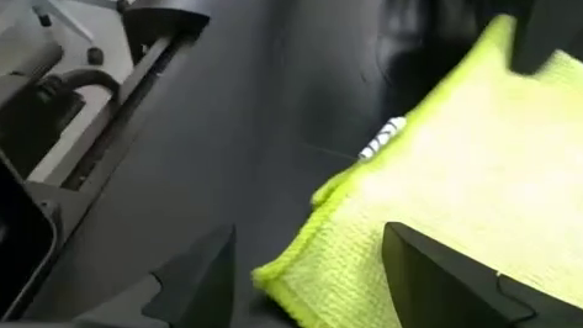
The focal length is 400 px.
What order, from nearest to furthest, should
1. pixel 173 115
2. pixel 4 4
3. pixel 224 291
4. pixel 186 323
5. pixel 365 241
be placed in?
pixel 186 323
pixel 224 291
pixel 365 241
pixel 173 115
pixel 4 4

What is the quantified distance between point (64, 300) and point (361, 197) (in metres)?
0.085

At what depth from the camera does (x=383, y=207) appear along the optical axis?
0.397 ft

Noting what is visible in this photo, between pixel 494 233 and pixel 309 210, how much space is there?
5.8cm

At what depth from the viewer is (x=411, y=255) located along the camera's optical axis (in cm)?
9.0

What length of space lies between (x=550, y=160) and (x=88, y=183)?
0.159 metres

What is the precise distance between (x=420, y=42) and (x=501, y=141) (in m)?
0.075

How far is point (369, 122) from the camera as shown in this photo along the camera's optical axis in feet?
0.516

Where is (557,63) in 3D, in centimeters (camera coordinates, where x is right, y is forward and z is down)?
(10.7, 16.6, -4.0)

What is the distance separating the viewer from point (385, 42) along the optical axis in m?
0.198

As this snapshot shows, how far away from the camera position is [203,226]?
0.117 meters

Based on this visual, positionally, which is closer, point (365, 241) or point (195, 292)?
point (195, 292)

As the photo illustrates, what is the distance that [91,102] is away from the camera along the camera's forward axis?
0.149 m

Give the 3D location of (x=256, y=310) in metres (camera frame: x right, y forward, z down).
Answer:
(-0.009, 0.103, 0.038)

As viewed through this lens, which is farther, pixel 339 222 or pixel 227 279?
pixel 339 222

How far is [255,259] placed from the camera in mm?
112

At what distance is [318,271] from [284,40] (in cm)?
11.9

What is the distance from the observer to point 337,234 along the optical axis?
113 mm

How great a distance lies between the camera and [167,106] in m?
0.149

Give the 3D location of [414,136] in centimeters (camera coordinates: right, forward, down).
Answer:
(4.2, 14.0, -1.0)

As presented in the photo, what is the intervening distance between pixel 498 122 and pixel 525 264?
2.14 inches

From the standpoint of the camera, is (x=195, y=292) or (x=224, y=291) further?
(x=224, y=291)

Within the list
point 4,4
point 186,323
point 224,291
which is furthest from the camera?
point 4,4
